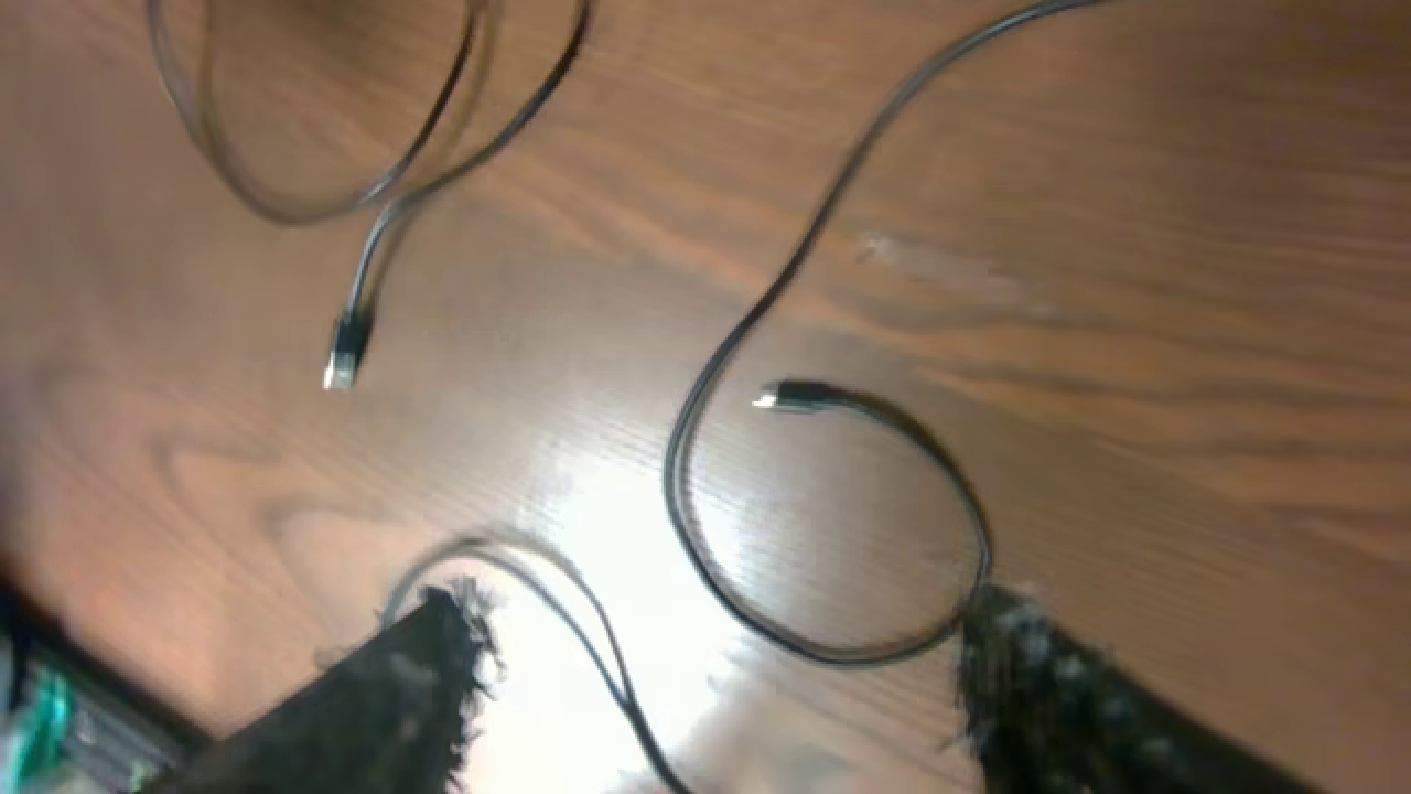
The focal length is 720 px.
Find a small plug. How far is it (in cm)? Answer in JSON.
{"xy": [349, 329], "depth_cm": 39.1}
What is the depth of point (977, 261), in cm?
29.6
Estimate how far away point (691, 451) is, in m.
0.343
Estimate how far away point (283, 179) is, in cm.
39.7
